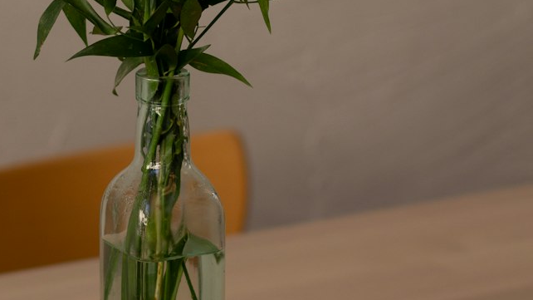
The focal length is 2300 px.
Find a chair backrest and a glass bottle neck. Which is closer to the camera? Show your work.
Chair backrest: at (6, 218), depth ≈ 205.2 cm
Glass bottle neck: at (162, 117), depth ≈ 132.6 cm
Compare the depths: 132.6 < 205.2
Closer to the camera: glass bottle neck
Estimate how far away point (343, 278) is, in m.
1.822
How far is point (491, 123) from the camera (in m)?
2.788
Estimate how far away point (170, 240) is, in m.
1.339
